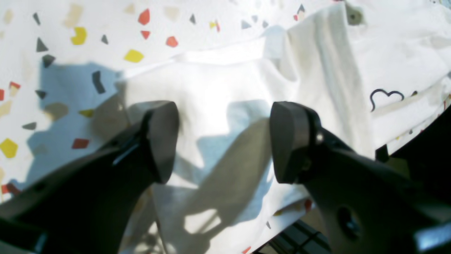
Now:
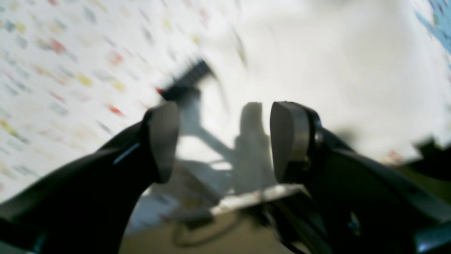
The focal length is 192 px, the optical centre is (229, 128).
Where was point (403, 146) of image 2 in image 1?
hidden
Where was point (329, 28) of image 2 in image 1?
[300, 48]
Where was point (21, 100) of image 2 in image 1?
out of view
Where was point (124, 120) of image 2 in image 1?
hidden
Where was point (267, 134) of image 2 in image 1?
[250, 180]
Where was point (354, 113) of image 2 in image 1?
hidden
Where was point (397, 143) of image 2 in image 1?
hidden
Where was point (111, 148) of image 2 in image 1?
on the gripper
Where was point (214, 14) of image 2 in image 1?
[161, 27]
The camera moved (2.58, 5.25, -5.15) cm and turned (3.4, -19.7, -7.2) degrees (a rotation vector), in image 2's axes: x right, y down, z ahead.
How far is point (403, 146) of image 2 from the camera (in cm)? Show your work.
Match in image 1: hidden, so can't triangulate
Depth by eye ≈ 19.6 cm
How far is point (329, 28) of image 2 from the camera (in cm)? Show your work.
Match in image 1: (300, 48)
Lens distortion: small
Corrected for the turn = (300, 48) rotated by (-3.4, 19.7, 7.2) degrees = (399, 60)
Shift in x = 399 - 329 = 70 px
Pixels from centre = 399 - 229 = 170 px
Depth = (focal length · move right - pixels from centre · move ahead) / shift = (192 · 2.58 - 170 · (-5.15)) / 70 = (495.36 - (-875.5)) / 70 = 1370.86 / 70 = 19.6 cm
